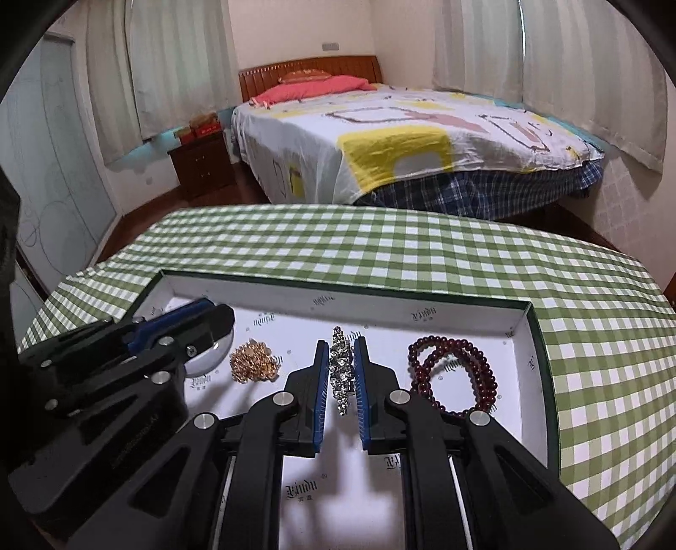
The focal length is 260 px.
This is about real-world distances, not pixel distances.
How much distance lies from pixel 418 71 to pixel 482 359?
2.414 metres

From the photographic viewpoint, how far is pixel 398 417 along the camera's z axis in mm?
72

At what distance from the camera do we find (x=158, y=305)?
21.7cm

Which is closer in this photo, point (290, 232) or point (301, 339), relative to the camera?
point (301, 339)

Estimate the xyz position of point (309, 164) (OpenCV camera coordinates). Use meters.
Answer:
(-0.057, -0.220, 0.440)

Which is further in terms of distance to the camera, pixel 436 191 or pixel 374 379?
pixel 436 191

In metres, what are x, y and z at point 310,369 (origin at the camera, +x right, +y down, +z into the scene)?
(-0.012, 0.034, 0.097)

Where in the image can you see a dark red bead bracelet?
(452, 372)

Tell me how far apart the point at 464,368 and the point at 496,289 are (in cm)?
10.1

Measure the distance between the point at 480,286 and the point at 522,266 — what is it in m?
0.076

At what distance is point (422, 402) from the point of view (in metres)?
0.075

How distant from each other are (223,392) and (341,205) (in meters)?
0.293

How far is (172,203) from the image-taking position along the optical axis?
5.901 ft

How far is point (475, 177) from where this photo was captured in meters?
0.443

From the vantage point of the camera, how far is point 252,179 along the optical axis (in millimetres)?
1821

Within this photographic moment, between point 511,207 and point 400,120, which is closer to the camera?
point 400,120

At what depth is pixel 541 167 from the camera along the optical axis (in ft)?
1.717

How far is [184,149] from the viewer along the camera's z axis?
1.491 metres

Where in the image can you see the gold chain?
(254,363)

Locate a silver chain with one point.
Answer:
[342, 372]
